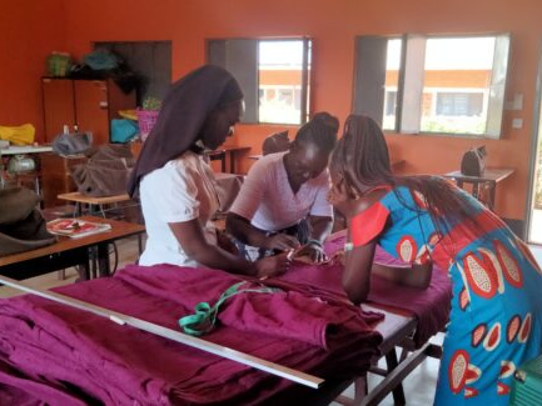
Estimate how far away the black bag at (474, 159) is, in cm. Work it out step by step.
Edge pixels: (480, 145), (479, 177)
True size ≈ 27.7 cm
Size in pixels = √((480 − 479)² + (177 − 145)²) = 32 px
Focal length ≈ 550 px
Distance from the camera = focal length × true size / size in pixels = 550 × 27.7 / 32 = 476.1 cm
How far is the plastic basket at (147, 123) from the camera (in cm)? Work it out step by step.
Edge pixels: (143, 109), (143, 141)
True size ≈ 38.9 cm
Size in pixels = 141 − 109 = 32 px
Distance from the camera = focal length × true size / size in pixels = 550 × 38.9 / 32 = 668.6 cm
